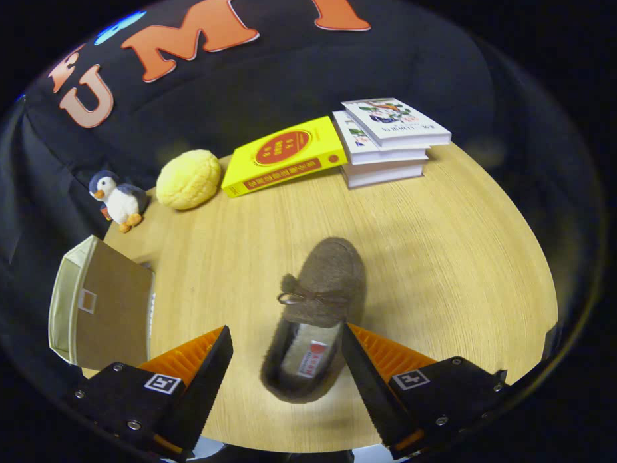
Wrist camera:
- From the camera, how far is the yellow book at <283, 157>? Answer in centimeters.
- Approximately 41 centimeters
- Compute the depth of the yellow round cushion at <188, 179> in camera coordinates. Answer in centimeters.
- Approximately 41 centimeters
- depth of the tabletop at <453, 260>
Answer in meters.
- Approximately 0.27 meters
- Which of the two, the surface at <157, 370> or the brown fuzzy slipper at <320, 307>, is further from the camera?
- The brown fuzzy slipper at <320, 307>
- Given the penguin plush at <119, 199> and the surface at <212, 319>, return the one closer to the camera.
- The surface at <212, 319>
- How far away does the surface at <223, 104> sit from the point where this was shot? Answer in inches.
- Approximately 20 inches
